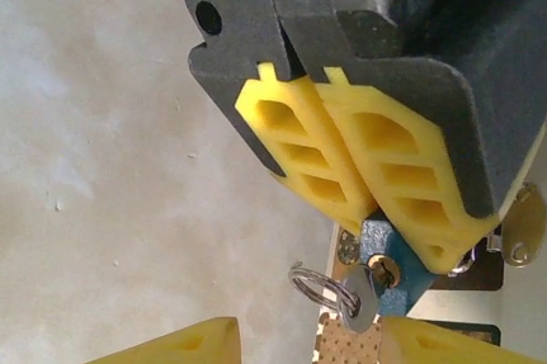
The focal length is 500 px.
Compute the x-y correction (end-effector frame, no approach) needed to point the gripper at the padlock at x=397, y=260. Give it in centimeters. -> right by 1.9, up by 0.3
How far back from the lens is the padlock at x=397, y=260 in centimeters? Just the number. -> 11.1
